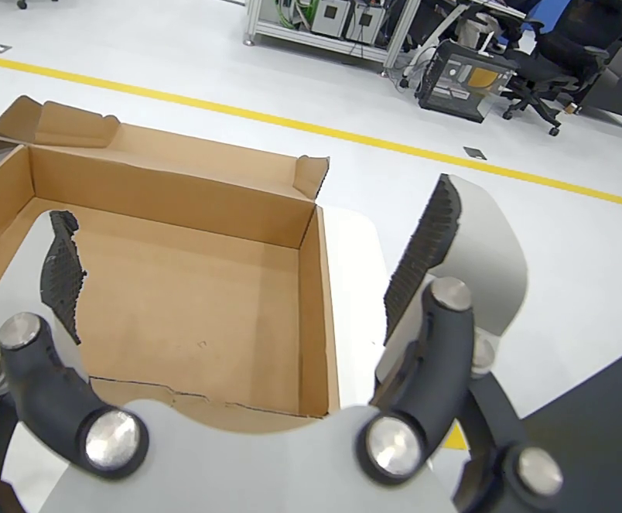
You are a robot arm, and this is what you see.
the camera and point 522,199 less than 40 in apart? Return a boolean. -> false
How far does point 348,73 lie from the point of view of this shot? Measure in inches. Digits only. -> 98.3
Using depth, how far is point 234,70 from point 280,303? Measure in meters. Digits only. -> 2.177
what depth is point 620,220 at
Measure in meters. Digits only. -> 2.174
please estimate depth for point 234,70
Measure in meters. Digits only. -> 2.132
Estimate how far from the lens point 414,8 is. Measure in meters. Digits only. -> 2.371
